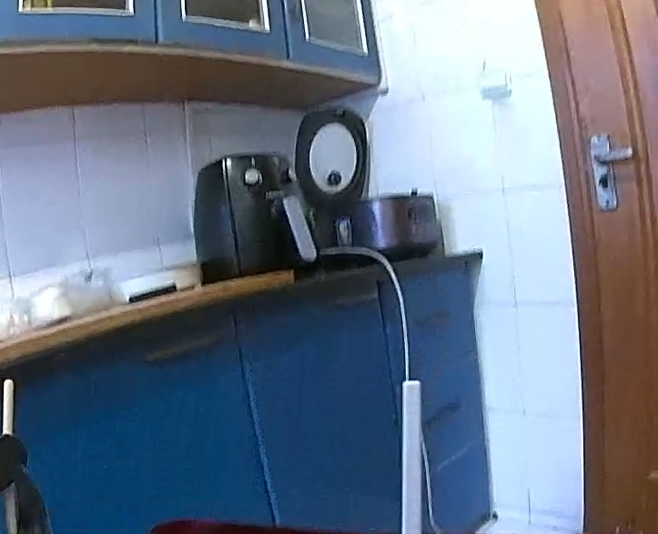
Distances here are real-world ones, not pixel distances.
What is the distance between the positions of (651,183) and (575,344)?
0.451 m

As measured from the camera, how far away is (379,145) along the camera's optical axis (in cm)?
161.8

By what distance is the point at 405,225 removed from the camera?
1.347 metres

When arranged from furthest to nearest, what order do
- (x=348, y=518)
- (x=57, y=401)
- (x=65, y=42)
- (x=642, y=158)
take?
(x=642, y=158), (x=348, y=518), (x=65, y=42), (x=57, y=401)

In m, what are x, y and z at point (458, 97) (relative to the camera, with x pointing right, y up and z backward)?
(0.324, 0.471, -1.438)

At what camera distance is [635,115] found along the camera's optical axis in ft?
3.643

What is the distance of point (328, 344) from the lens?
103.7 centimetres

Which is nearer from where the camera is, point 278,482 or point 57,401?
point 57,401

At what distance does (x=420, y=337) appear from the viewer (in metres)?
1.261

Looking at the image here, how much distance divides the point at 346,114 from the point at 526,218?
22.47 inches

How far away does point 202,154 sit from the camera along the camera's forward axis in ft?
4.820

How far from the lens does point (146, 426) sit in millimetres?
749

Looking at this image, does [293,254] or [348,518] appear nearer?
[348,518]

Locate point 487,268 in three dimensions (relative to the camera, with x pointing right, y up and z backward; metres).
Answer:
(0.411, 0.004, -1.433)

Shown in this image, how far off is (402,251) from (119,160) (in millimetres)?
729

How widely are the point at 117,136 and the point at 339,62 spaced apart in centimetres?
58.7

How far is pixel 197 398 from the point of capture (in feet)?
2.682
